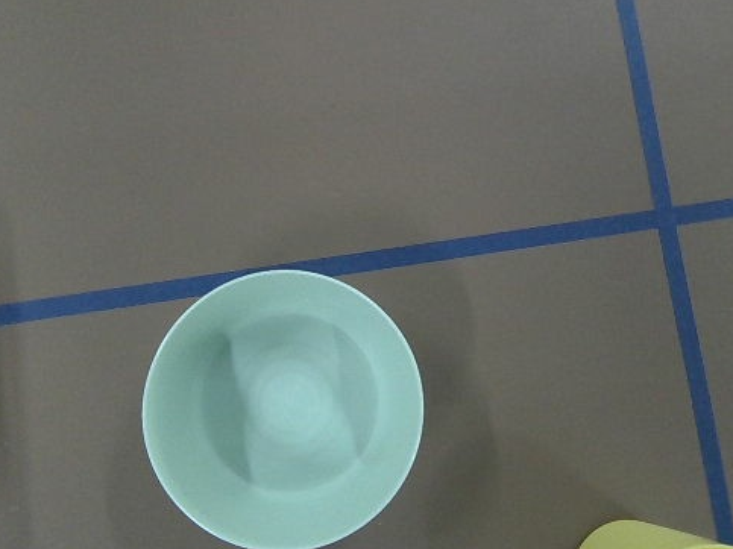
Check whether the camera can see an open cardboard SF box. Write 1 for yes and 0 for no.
0
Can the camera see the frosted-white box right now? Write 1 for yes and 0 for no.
0
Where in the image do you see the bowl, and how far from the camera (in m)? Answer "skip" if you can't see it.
(x=284, y=408), 0.339 metres
